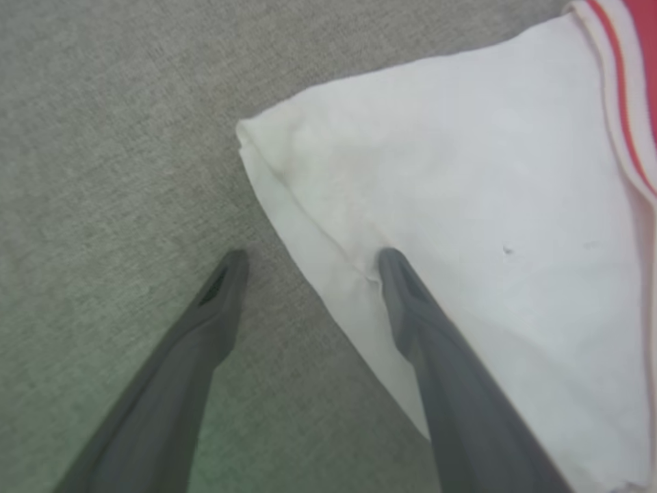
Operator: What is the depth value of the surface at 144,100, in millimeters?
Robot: about 100 millimeters
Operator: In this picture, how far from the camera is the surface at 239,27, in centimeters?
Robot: about 10.6 centimeters
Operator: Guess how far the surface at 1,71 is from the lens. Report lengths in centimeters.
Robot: about 9.4 centimeters
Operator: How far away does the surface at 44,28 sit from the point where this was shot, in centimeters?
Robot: about 9.6 centimeters
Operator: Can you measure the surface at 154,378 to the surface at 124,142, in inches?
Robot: about 2.8 inches
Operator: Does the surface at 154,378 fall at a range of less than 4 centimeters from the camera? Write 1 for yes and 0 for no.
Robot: 0
